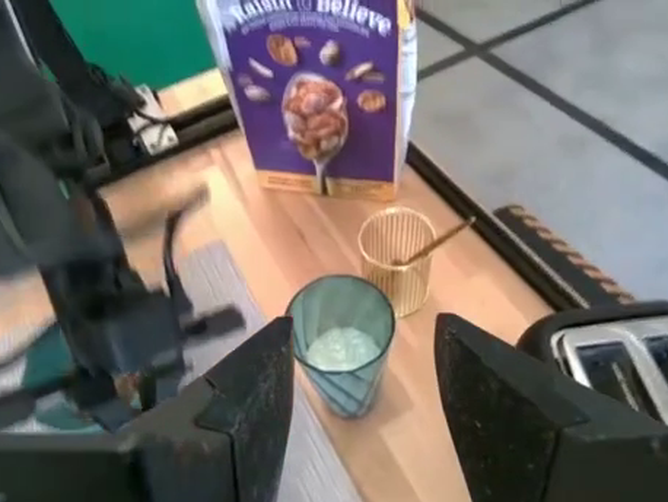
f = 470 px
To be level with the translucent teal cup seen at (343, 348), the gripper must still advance 30 centimeters.
